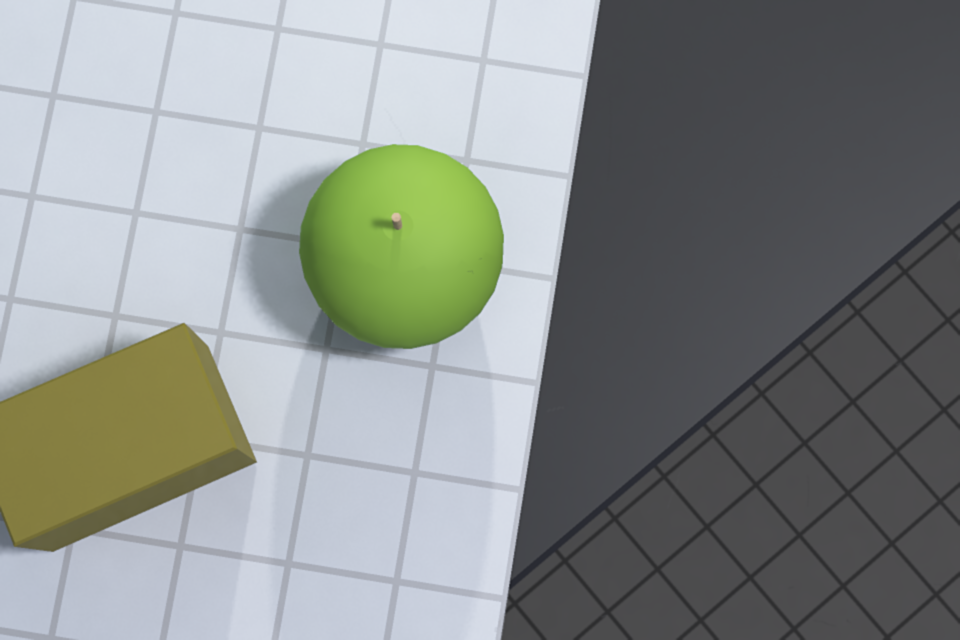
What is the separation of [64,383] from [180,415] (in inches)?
1.34

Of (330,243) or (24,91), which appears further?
(24,91)

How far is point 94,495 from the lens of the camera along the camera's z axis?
0.468 meters

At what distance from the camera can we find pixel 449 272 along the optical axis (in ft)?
1.554

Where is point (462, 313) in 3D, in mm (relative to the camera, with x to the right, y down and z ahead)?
(-5, -2, 484)

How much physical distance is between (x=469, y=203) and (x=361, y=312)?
0.143 ft

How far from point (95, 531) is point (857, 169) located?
0.854 feet

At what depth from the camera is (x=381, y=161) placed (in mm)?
481

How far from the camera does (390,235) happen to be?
470mm

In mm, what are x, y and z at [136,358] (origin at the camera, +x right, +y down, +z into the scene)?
(-97, 11, 475)

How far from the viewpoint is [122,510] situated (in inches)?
19.25

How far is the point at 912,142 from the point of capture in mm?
533

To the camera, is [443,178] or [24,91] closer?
[443,178]

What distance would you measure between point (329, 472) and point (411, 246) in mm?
85

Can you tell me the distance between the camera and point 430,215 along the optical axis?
47.2cm

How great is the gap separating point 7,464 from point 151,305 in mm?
76

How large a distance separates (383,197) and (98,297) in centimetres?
10.8

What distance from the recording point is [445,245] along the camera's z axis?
47.2 centimetres

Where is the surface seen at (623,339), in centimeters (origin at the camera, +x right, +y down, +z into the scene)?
(4.4, 0.6, 52.2)

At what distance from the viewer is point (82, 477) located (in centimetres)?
46.9
